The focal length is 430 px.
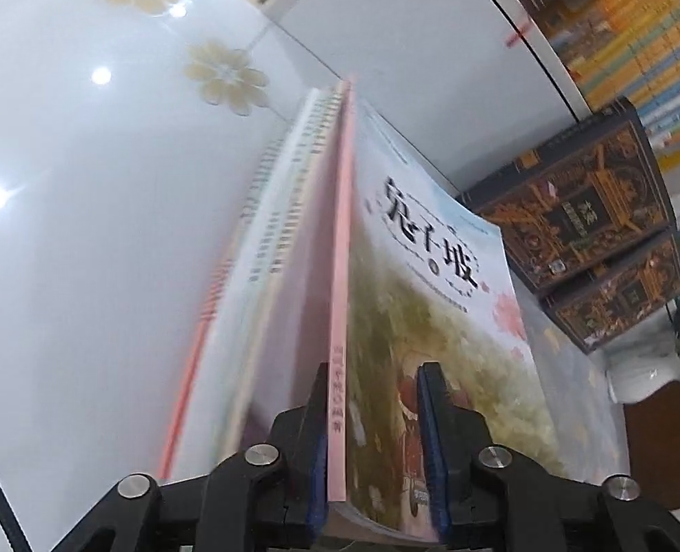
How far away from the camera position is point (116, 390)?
16.1 centimetres

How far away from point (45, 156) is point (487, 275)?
0.270m

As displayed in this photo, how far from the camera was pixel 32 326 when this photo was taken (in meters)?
0.145

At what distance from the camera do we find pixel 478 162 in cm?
45.8

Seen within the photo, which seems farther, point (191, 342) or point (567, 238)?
point (567, 238)

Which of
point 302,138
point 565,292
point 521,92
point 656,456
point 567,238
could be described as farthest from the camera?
point 656,456

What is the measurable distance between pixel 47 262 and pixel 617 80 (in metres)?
0.553

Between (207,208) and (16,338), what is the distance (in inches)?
5.14

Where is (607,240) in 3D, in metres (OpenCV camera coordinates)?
(0.345, -0.046, 0.473)

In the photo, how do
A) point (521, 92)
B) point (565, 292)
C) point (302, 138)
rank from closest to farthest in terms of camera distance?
1. point (302, 138)
2. point (521, 92)
3. point (565, 292)

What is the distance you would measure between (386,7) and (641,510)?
402 millimetres

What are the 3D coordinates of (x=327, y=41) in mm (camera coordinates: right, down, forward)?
(-16, -228, 369)

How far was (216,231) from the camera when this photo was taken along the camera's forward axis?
9.18 inches

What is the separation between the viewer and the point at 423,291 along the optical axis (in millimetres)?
202

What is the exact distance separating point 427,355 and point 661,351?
792mm

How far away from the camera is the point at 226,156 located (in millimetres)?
259

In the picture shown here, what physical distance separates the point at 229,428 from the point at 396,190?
0.155 m

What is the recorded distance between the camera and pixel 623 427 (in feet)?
2.383

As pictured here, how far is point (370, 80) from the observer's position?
15.74 inches

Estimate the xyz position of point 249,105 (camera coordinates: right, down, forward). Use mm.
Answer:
(-69, -126, 294)

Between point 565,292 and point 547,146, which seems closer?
point 547,146

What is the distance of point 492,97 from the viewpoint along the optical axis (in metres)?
0.390

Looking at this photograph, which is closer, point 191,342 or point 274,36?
point 191,342
